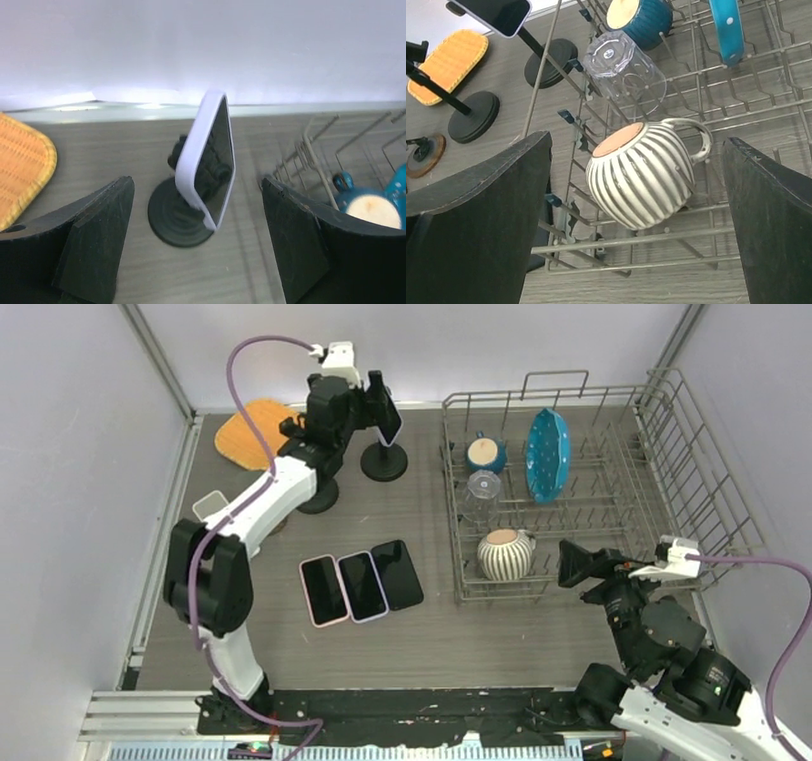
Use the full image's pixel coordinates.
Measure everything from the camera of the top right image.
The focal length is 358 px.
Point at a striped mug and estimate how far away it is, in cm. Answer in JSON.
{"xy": [640, 172], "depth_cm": 29.9}
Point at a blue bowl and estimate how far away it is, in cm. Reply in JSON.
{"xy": [638, 15], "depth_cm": 45.3}
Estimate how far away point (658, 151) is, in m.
0.308
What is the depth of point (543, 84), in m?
0.635
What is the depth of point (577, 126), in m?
0.419
